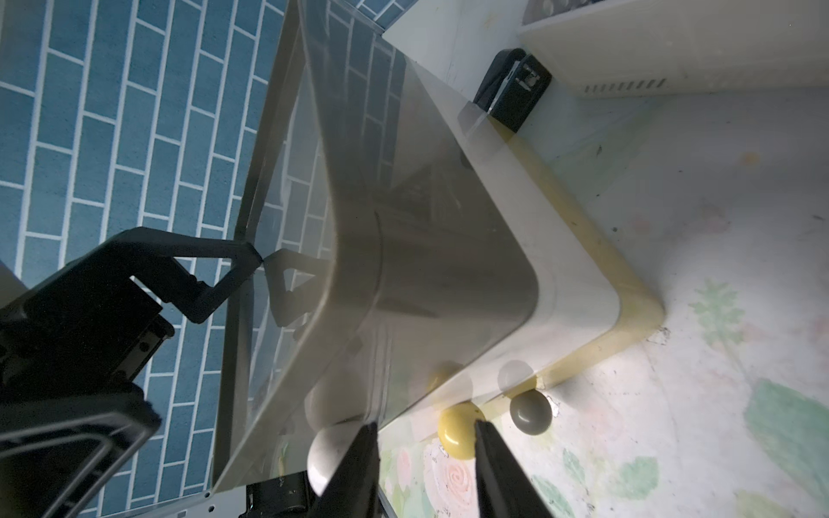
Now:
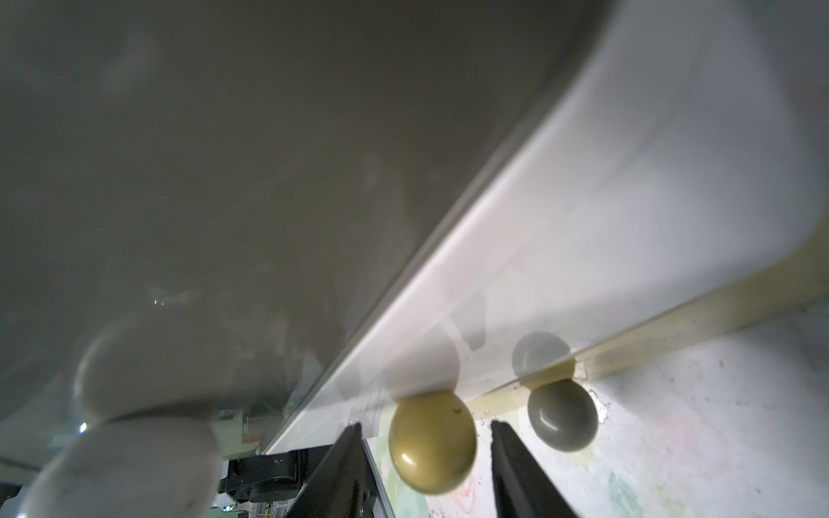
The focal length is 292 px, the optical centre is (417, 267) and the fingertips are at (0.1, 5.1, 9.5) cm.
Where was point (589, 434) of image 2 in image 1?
[547, 423]
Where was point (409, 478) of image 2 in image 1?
[450, 451]
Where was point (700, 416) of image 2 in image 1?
[607, 404]
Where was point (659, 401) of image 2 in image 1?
[586, 398]
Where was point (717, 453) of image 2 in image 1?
[617, 424]
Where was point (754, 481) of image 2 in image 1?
[634, 437]
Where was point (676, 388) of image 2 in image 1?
[594, 388]
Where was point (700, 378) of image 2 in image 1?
[605, 381]
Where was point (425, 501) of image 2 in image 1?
[429, 505]
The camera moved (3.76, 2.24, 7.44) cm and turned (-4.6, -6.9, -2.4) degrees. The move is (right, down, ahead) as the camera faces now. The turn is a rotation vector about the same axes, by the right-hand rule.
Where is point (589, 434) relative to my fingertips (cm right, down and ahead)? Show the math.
Match in image 1: (547, 423)
Lens distortion: small, but non-square pixels can throw off triangulation
Estimated depth ≈ 12.2 cm
Right of the camera ≈ 7.2 cm
Down from the camera ≈ 6.5 cm
From the fingertips = (right, down, depth) - fingertips = (7.2, 6.5, 12.2) - (0.1, 5.1, 9.5) = (7.1, 1.4, 2.7) cm
Between the fingers? no
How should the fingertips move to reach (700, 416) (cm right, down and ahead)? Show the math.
Match in image 1: (607, 404)
Lens distortion: small
Corrected for the turn = (607, 404) rotated by (4.6, 6.9, 2.4) degrees = (647, 396)
Parallax in x = 647 - 700 = -53 px
Pixels from centre = 647 - 417 = 230 px
Depth = (focal length × move right - pixels from centre × move ahead) / parallax = (292 × 3.76 - 230 × 7.44) / (-53) = (1097.92 - 1711.2) / (-53) = -613.28 / (-53) = 11.6 cm
Right of the camera ≈ 11.3 cm
Down from the camera ≈ 5.5 cm
From the fingertips = (right, down, depth) - fingertips = (11.3, 5.5, 11.6) - (0.1, 5.1, 9.5) = (11.2, 0.4, 2.1) cm
Between the fingers? no
